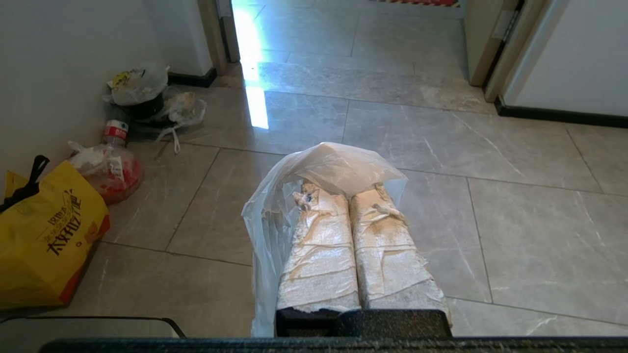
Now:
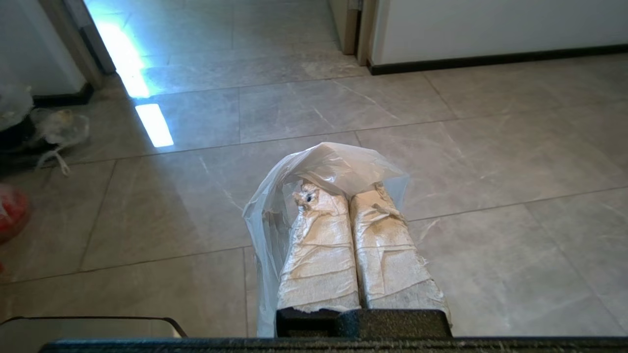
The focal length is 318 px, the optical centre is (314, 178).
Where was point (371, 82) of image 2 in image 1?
[496, 123]
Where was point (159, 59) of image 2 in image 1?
[279, 55]
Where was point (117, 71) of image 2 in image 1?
[240, 61]
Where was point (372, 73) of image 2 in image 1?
[499, 113]
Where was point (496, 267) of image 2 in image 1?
out of view
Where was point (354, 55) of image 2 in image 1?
[482, 88]
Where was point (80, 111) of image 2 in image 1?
[201, 94]
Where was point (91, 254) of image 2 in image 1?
[179, 237]
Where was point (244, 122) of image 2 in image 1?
[347, 138]
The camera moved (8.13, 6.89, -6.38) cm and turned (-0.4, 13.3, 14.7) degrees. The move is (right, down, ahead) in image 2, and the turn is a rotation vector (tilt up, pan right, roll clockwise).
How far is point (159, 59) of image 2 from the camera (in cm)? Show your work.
Same point in image 1: (279, 55)
Lens distortion: small
Without the rotation = (279, 55) rotated by (0.4, -13.3, -14.7) degrees = (168, 68)
Disparity in x = 168 - 159 = 9 px, too small to triangulate
Estimated depth ≈ 153.2 cm
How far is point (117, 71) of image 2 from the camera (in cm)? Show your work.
Same point in image 1: (240, 61)
Lens distortion: small
Without the rotation = (240, 61) rotated by (0.4, -13.3, -14.7) degrees = (125, 82)
Disparity in y = 82 - 71 = 11 px
Pixels from centre = 82 - 178 = -96 px
Depth = (focal length * move down - pixels from centre * move ahead) / disparity = (318 * 6.89 - (-96) * (-6.38)) / 11 = (2191.02 - 612.48) / 11 = 1578.54 / 11 = 143.5 cm
